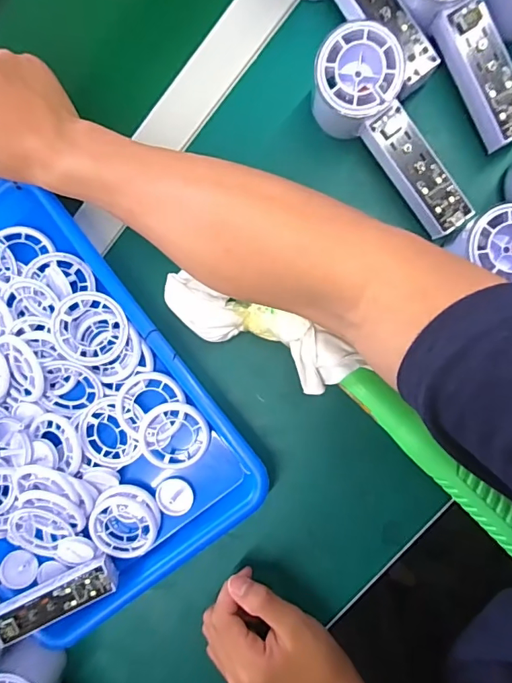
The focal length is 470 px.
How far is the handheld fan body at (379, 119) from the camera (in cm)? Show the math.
Edge pixels: (339, 25), (434, 240)
True span ≈ 16.7 cm
Span in the image = √((434 − 339)² + (240 − 25)²) = 235 px
Depth = focal length × true span ÷ span in the image = 470 × 16.7 ÷ 235 = 33.4 cm
